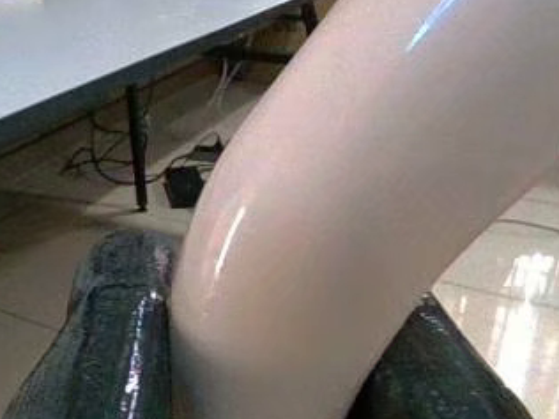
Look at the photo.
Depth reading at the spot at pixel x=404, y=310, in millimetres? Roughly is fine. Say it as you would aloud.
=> Sixty-seven millimetres.
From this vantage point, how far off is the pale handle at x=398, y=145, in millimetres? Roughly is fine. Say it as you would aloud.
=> Sixty millimetres.
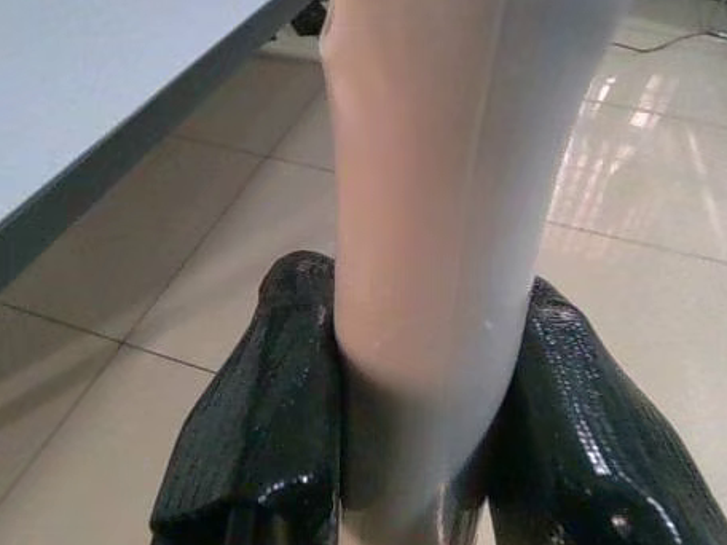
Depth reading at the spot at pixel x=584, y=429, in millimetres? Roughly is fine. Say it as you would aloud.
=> Fifty-eight millimetres.
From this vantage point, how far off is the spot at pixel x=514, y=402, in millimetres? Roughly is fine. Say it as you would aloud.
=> Sixty-five millimetres.
